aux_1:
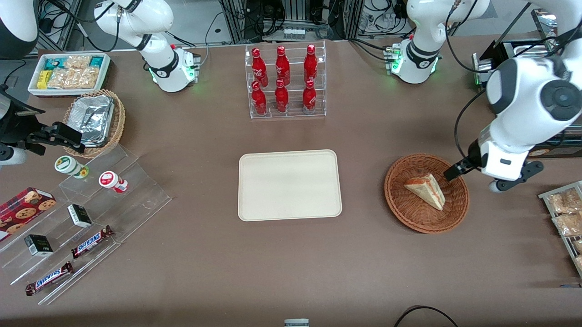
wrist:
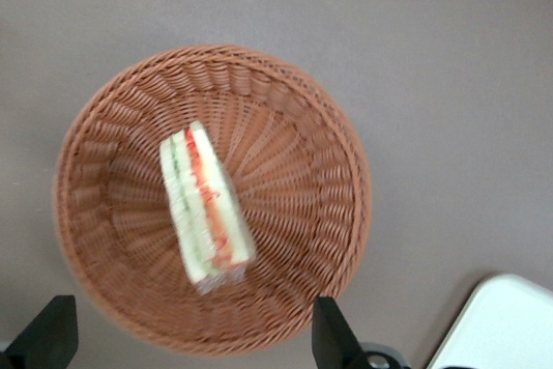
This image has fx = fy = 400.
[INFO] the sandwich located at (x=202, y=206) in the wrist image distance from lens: 32.2cm
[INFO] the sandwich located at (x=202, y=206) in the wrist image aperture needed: 5.4cm
